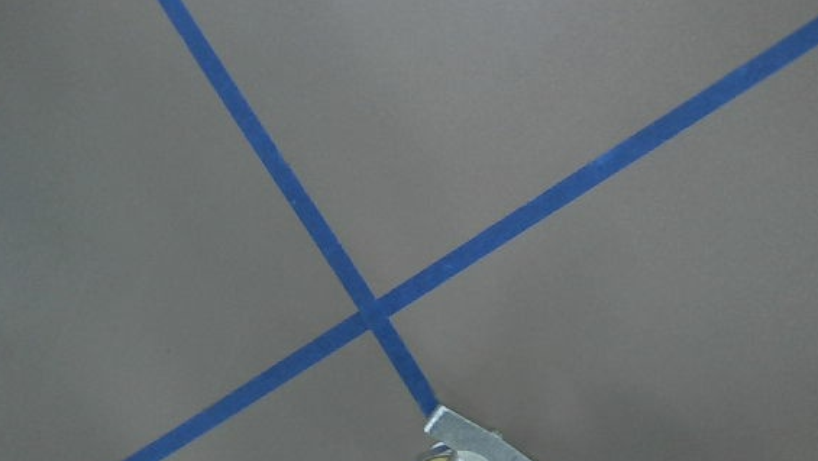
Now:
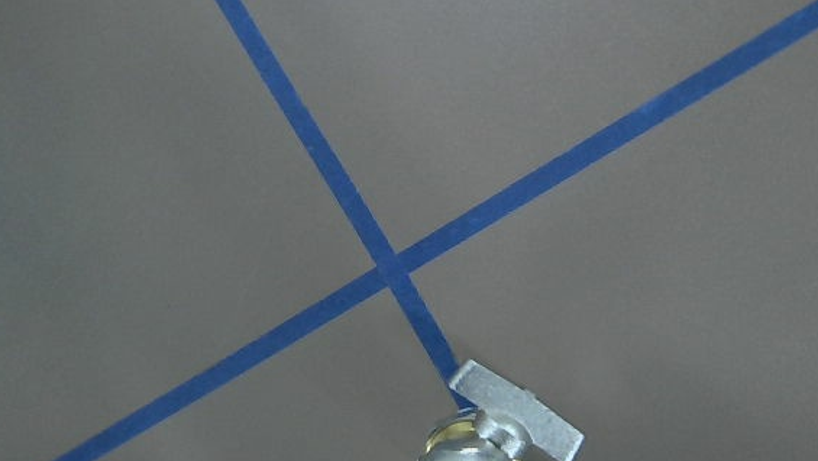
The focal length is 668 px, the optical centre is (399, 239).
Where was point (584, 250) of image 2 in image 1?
[549, 292]
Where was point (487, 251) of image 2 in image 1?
[460, 295]
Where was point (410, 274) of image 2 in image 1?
[390, 317]
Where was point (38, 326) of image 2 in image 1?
[49, 372]
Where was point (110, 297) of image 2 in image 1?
[115, 344]
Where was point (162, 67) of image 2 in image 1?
[153, 129]
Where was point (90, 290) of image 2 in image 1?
[96, 337]
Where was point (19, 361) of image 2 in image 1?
[34, 404]
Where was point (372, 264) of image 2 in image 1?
[355, 309]
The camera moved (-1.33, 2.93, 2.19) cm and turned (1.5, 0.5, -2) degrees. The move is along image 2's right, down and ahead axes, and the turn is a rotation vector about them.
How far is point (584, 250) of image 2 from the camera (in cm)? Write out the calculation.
In image 1: (549, 292)
Lens distortion: small
Corrected for the turn = (549, 292) rotated by (-1.5, -0.5, 2) degrees = (541, 315)
Parallax in y = 315 - 250 = 65 px
Pixels from centre = 315 - 239 = 76 px
Depth = (focal length * move down - pixels from centre * move ahead) / parallax = (668 * 2.93 - 76 * 2.19) / 65 = (1957.24 - 166.44) / 65 = 1790.8 / 65 = 27.6 cm
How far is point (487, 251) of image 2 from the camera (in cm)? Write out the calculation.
In image 1: (460, 295)
Lens distortion: small
Corrected for the turn = (460, 295) rotated by (-1.5, -0.5, 2) degrees = (452, 315)
Parallax in y = 315 - 251 = 64 px
Pixels from centre = 315 - 239 = 76 px
Depth = (focal length * move down - pixels from centre * move ahead) / parallax = (668 * 2.93 - 76 * 2.19) / 64 = (1957.24 - 166.44) / 64 = 1790.8 / 64 = 28.0 cm
